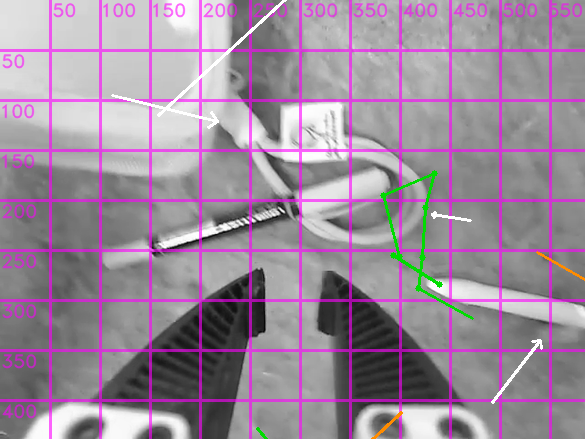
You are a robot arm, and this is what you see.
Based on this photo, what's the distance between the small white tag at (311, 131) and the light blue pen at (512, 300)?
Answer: 12.6 cm
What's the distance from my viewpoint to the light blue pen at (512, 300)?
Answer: 19.8 cm
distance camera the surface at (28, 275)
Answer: 21.1 cm
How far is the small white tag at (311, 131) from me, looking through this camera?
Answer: 19.7 cm
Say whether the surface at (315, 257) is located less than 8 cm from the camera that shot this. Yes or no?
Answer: no
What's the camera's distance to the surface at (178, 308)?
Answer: 21.0 cm
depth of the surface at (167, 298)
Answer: 20.9 cm
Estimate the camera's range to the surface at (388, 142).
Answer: 19.9 cm
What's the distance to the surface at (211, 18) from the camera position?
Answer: 15.3 cm
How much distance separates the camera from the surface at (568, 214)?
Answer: 19.9 cm
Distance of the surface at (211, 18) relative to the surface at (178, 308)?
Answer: 13.5 cm
